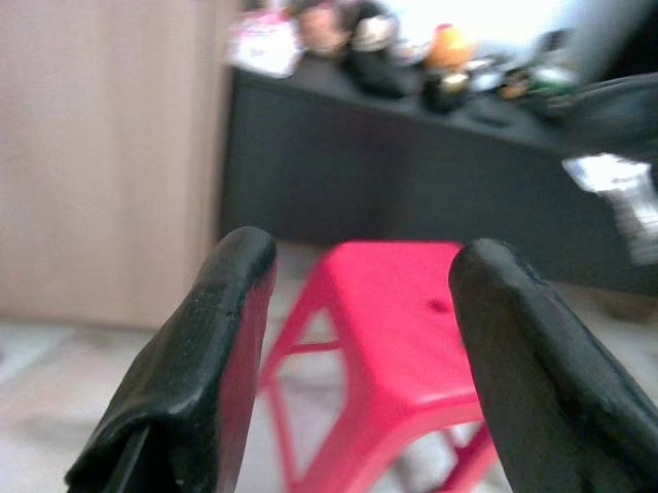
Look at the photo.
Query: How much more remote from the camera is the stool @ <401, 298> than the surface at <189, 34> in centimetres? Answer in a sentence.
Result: Subtracting the depth of the surface at <189, 34> from that of the stool @ <401, 298> gives 8.1 centimetres.
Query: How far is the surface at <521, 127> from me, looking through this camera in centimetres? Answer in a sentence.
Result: The z-distance from the camera to the surface at <521, 127> is 82.3 centimetres.
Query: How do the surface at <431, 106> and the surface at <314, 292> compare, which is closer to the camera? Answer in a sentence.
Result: Of the surface at <431, 106> and the surface at <314, 292>, the shallower in depth is the surface at <314, 292>.
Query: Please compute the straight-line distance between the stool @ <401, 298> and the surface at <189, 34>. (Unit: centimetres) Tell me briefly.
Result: Straight-line distance, the stool @ <401, 298> to the surface at <189, 34>: 40.4 centimetres.
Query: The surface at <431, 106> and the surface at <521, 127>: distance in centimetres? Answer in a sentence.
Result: Measured in 3D, the distance from the surface at <431, 106> to the surface at <521, 127> is 19.1 centimetres.
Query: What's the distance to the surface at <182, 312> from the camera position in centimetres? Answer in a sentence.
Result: The distance between the lens and the surface at <182, 312> is 6.6 centimetres.
